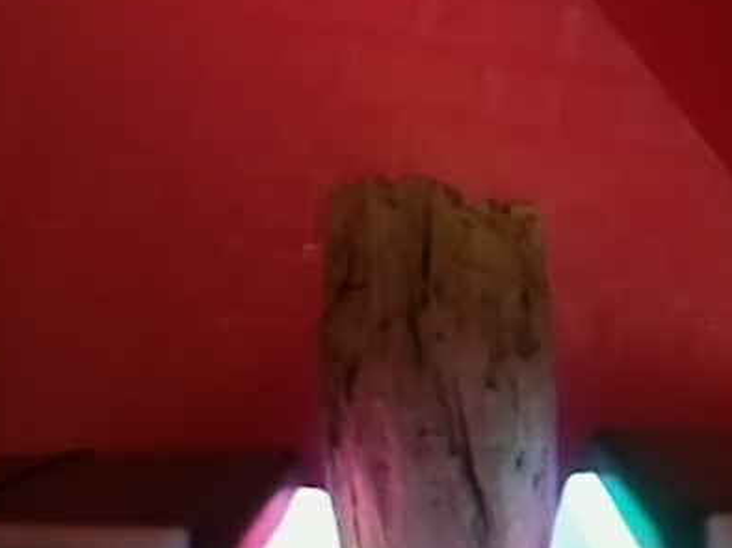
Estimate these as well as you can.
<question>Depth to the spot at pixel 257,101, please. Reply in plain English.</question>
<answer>The spot at pixel 257,101 has a depth from the camera of 74 millimetres.</answer>
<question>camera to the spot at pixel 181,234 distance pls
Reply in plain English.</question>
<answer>The z-distance from the camera to the spot at pixel 181,234 is 74 millimetres.</answer>
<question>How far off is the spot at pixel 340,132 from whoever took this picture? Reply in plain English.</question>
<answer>Relative to the camera, the spot at pixel 340,132 sits at a depth of 73 millimetres.</answer>
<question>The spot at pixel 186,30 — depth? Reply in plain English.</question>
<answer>The estimated depth of the spot at pixel 186,30 from the camera is 74 millimetres.</answer>
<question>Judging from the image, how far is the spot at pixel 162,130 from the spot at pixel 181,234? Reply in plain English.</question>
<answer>The real-world distance between the spot at pixel 162,130 and the spot at pixel 181,234 is approximately 13 millimetres.</answer>
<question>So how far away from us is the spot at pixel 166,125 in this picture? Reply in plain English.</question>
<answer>Seen from the camera, the spot at pixel 166,125 lies at a depth of 74 millimetres.</answer>
